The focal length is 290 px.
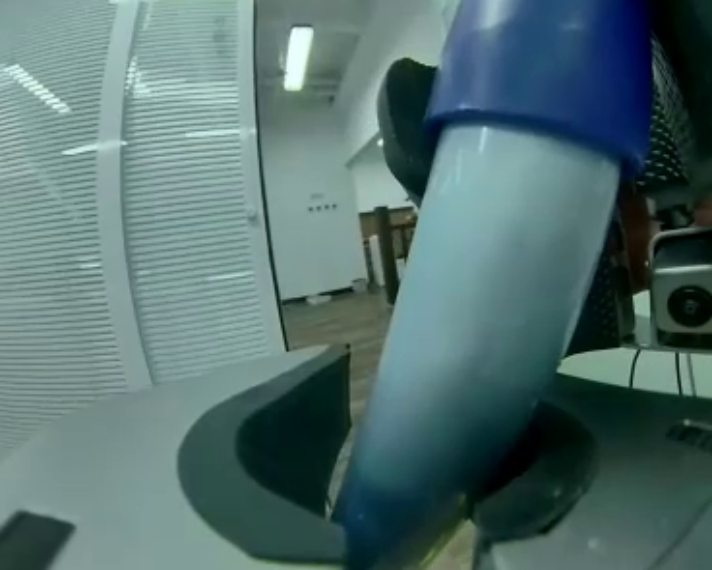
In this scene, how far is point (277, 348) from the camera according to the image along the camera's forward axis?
982mm

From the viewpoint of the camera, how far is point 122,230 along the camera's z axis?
78.3 cm

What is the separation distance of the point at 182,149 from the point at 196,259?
0.353 m

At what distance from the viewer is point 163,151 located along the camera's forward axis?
2.538 ft

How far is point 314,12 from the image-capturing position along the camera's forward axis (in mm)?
2255

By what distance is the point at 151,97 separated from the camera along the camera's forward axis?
0.722 meters

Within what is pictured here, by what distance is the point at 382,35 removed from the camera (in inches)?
95.16

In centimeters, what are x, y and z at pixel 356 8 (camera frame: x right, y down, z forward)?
(-5.0, -297.0, 224.6)

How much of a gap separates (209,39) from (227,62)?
0.402ft

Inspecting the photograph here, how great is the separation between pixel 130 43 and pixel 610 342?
135.4cm

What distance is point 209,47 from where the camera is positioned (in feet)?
2.407

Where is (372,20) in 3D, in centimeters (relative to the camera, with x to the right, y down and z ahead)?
(13.4, -289.1, 234.4)

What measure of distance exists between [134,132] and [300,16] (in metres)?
2.878

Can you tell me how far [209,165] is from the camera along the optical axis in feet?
2.705

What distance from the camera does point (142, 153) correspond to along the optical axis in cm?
75.5

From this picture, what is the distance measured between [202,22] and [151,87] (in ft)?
1.017

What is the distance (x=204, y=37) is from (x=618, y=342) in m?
1.258

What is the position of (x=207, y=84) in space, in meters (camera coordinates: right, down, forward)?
(-0.518, -0.635, 0.764)
